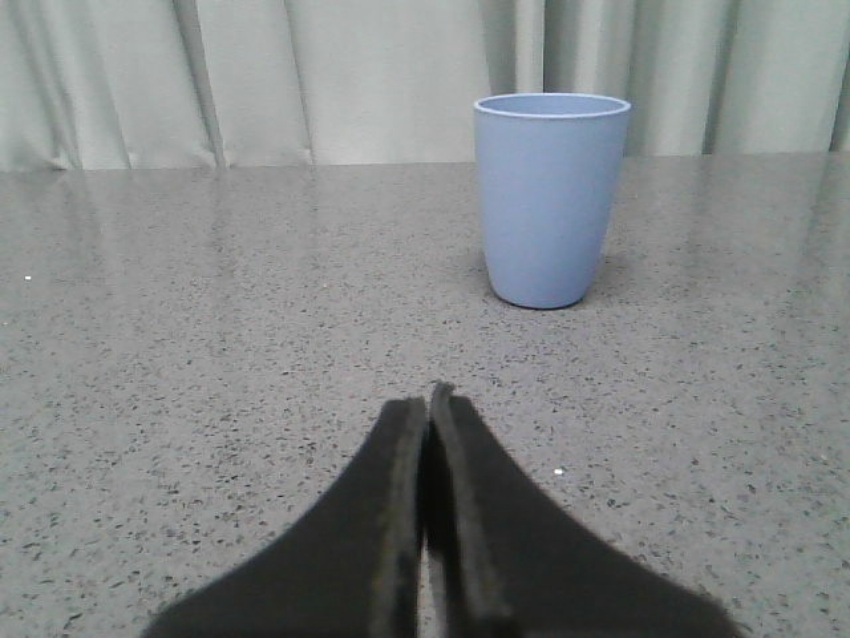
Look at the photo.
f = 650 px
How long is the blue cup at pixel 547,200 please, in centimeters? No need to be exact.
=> 12 cm.
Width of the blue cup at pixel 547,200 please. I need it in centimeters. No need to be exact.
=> 7 cm.
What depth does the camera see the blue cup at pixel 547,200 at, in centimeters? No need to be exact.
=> 32 cm.
